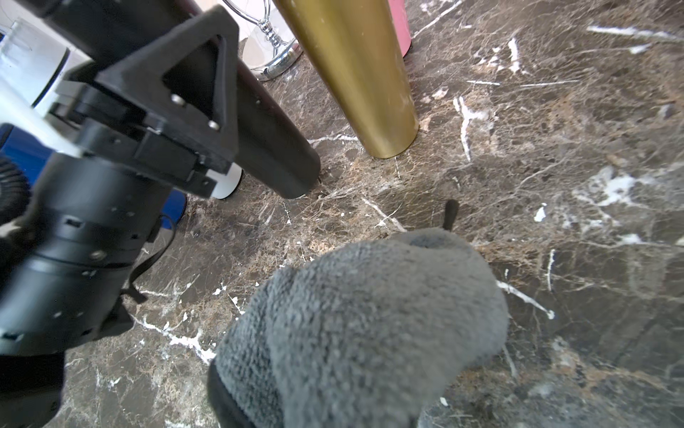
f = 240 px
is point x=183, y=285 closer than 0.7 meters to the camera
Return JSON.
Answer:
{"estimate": true}
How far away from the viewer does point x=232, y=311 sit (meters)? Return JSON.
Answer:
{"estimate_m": 0.288}
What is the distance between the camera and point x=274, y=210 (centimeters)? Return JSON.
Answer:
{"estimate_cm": 31.0}
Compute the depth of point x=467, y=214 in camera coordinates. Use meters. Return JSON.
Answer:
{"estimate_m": 0.205}
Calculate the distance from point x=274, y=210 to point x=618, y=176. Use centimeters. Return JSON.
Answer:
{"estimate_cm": 31.7}
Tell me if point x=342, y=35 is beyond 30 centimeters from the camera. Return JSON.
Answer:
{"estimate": false}
